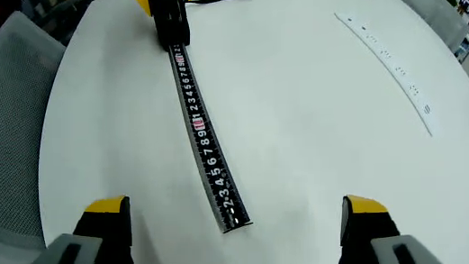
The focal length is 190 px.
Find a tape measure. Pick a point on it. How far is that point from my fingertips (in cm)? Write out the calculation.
Where the fingertips would meet: at (243, 197), depth ≈ 12.5 cm
Tape measure: at (228, 206), depth ≈ 14.0 cm
Forward = object depth - fingertip depth = 14.0 - 12.5 = 1.5 cm
Right of the fingertips ≈ -1.1 cm
Down from the fingertips ≈ 1.6 cm
Total distance = √(forward² + right² + down²) = √(1.5² + (-1.1)² + 1.6²) = 2.5 cm
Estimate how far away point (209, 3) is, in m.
0.321
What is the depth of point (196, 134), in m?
0.175
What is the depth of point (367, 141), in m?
0.179
